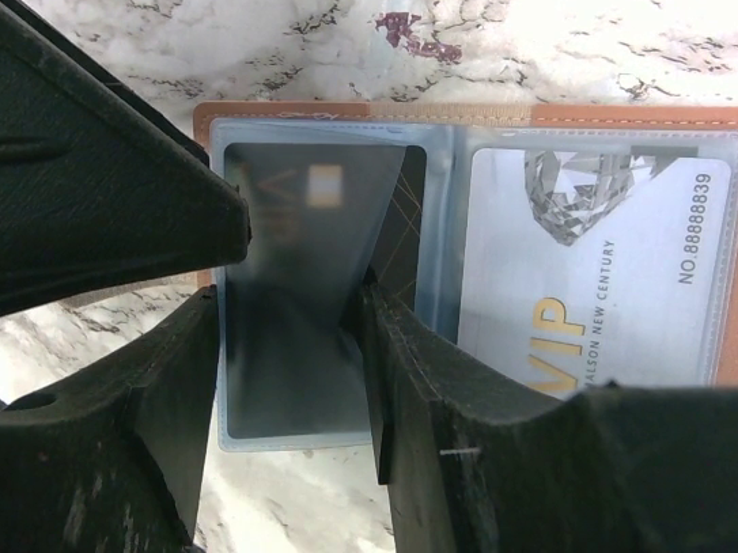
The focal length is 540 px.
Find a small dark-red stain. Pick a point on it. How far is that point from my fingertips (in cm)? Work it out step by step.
Where the fingertips would meet: at (298, 300), depth ≈ 14.9 cm
Small dark-red stain: at (394, 22), depth ≈ 14.6 cm
Forward = object depth - fingertip depth = 14.6 - 14.9 = -0.3 cm
Right of the fingertips ≈ 2.7 cm
Down from the fingertips ≈ -7.7 cm
Total distance = sqrt(forward^2 + right^2 + down^2) = sqrt((-0.3)^2 + 2.7^2 + (-7.7)^2) = 8.2 cm
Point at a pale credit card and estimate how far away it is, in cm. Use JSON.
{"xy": [591, 254], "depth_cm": 12.8}
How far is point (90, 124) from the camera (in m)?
0.079
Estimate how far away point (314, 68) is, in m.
0.158
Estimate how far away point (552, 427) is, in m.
0.040
